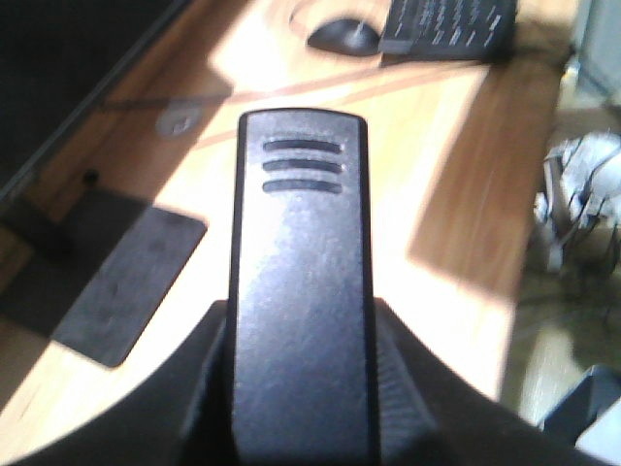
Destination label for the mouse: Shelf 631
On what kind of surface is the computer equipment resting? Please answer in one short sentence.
It is resting on a light brown, wood-toned desk.
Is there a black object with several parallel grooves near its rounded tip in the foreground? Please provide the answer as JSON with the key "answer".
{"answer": "yes"}
Depth of the point at column 204, row 193 from the viewer?
552mm
How far is the point at column 50, row 373 from where the picture was taken?
466mm
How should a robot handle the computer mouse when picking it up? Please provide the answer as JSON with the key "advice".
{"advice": "Grip the mouse gently by its sides, avoid pressing its buttons, and lift it slowly in case a cable is attached."}
How far is the black mouse located at column 342, row 37 from me, looking through this camera?
620mm
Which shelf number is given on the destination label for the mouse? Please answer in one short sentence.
The destination label gives shelf 631.
